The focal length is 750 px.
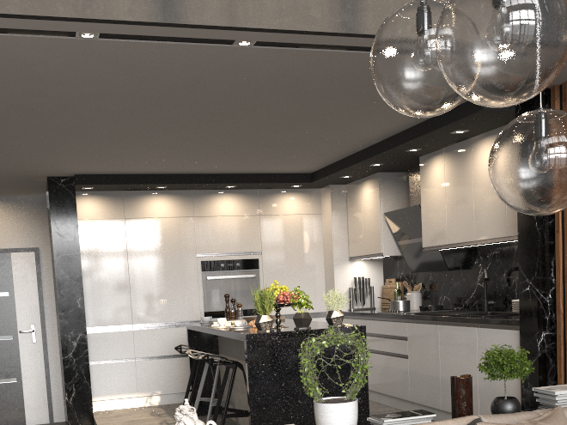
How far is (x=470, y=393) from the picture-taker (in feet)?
12.2

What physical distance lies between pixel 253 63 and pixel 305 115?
4.40ft

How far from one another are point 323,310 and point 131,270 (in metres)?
2.22

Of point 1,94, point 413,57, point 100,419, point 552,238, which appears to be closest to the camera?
point 413,57

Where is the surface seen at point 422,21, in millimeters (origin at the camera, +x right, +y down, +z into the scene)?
(280, -376, 1621)

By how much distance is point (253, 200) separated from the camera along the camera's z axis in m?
8.52

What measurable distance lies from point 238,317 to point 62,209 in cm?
208

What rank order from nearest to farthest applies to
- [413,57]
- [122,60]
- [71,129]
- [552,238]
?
[413,57], [122,60], [552,238], [71,129]

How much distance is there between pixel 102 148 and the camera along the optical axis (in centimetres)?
633

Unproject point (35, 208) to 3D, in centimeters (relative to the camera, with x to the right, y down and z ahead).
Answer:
(-284, -4, 883)

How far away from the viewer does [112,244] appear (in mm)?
7998

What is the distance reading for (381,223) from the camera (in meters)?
7.69

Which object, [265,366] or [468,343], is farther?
[468,343]

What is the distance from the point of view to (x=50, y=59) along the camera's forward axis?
13.0 ft

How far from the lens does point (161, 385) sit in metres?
7.98

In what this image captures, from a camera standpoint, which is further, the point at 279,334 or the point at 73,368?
the point at 73,368

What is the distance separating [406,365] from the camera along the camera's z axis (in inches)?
265

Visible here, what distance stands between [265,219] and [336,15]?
4.87 metres

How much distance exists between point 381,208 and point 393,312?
1135mm

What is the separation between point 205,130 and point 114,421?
10.1 ft

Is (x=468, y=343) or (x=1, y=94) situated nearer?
(x=1, y=94)

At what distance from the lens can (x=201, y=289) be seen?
8.23m

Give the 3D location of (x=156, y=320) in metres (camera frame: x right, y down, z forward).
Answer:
(-1.37, 1.15, 8.05)
